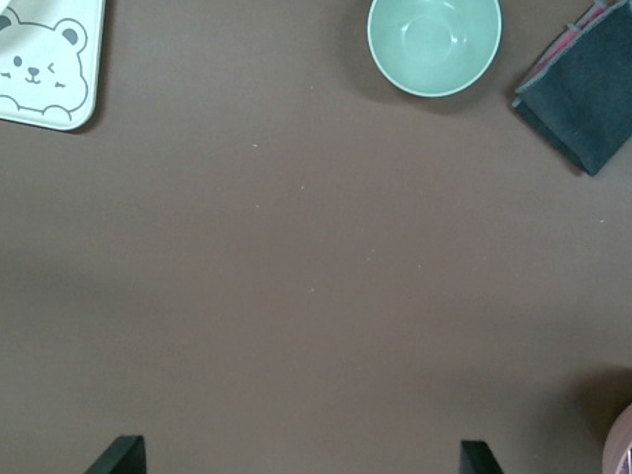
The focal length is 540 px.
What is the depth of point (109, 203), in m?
0.572
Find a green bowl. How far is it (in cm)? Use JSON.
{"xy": [433, 25], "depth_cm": 51.9}
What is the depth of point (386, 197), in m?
0.561
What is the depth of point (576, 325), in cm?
57.9
